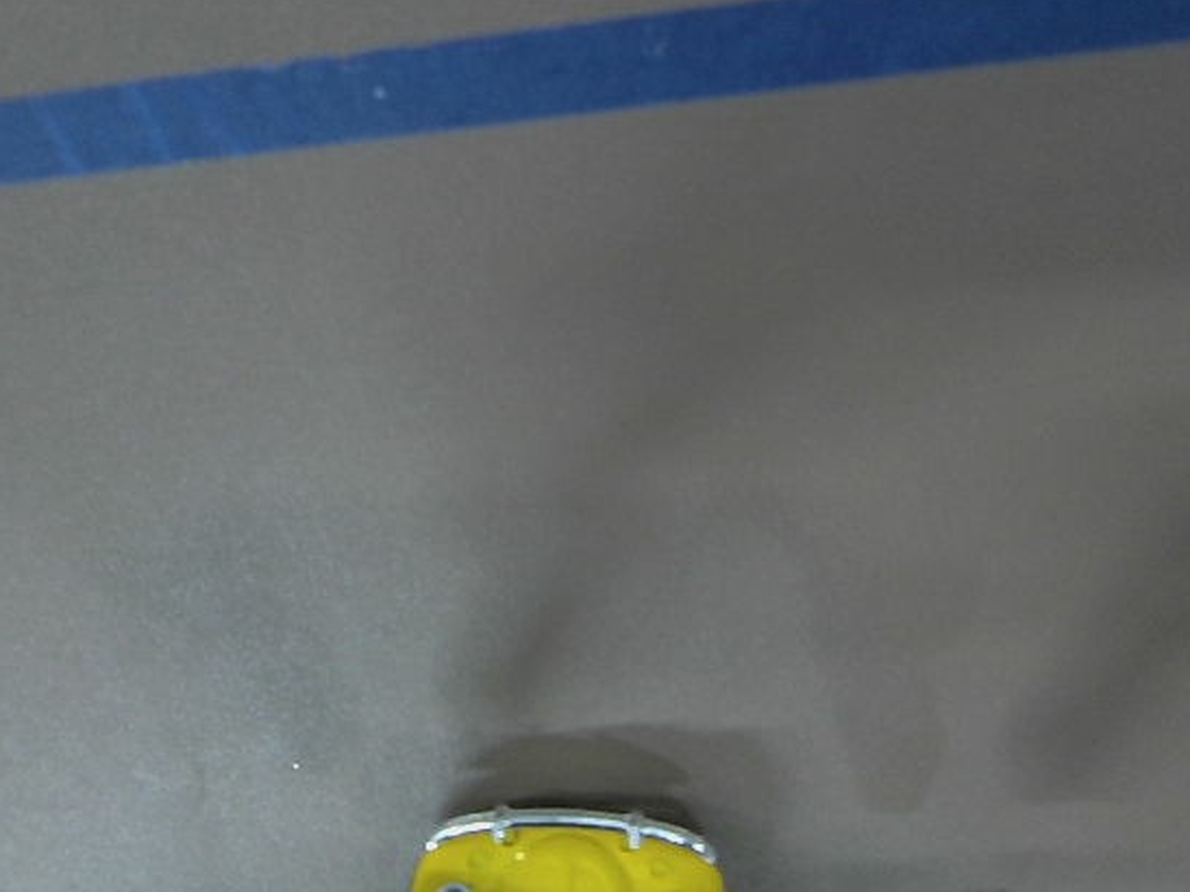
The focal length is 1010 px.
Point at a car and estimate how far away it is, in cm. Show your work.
Pixel: (505, 849)
Edges: (425, 849), (712, 849)
Span in the image = 712 − 425 = 287 px
Actual span ≈ 4.4 cm
Distance = focal length × actual span / span in the image = 1010 × 4.4 / 287 = 15.5 cm
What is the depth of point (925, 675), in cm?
14.8
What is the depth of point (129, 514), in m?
0.144
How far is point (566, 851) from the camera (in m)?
0.150
